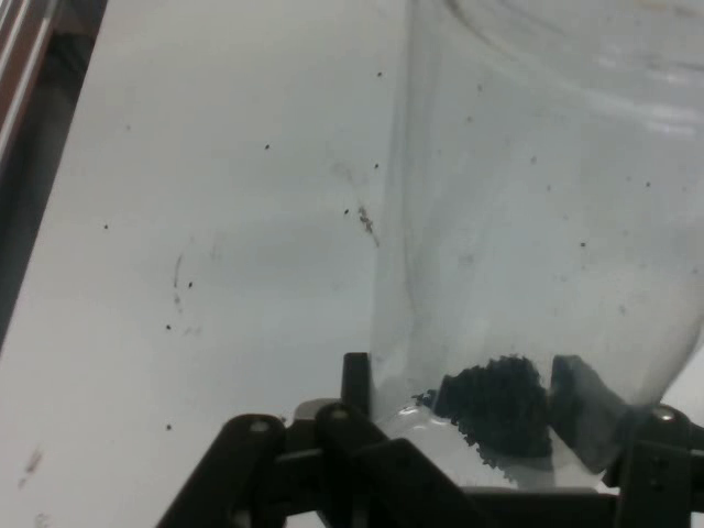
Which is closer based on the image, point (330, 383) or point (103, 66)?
point (330, 383)

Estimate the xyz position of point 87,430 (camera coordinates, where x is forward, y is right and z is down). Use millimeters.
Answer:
(351, -138, 87)

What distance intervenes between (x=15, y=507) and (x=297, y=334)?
0.164 meters

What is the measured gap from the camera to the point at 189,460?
1.085ft

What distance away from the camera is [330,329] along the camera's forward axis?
0.353 meters

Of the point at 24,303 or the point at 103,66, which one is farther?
the point at 103,66

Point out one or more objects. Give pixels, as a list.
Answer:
- jar (550, 220)

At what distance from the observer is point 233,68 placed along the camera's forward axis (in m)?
0.477

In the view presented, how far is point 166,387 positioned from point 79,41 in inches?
22.80

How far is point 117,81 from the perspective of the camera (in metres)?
0.495

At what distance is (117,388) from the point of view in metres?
0.360

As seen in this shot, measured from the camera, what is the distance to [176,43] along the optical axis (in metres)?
0.505

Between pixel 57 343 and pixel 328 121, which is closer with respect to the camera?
pixel 57 343

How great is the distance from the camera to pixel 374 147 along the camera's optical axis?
41.3 centimetres

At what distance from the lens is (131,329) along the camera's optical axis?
0.379 m

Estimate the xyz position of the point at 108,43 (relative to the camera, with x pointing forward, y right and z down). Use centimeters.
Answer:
(52.1, -18.9, -17.1)

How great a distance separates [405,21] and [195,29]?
0.162m

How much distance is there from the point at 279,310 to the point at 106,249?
0.127m
